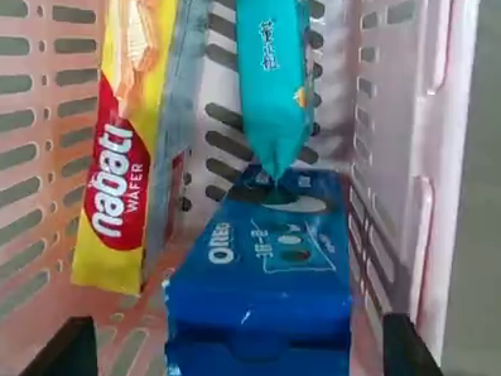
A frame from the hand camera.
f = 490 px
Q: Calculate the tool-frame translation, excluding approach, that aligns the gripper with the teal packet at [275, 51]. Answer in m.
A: right: 0.011 / up: 0.093
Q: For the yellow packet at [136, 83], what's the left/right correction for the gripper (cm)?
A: left: 5.0
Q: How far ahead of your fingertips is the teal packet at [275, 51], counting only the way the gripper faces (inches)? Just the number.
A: 4.5
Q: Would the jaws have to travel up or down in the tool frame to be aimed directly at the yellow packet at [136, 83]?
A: up
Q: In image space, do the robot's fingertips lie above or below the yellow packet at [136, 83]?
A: below
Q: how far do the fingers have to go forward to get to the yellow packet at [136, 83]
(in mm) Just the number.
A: 67
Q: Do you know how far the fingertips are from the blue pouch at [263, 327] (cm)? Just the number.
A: 0.8
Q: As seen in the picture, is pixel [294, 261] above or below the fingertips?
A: above
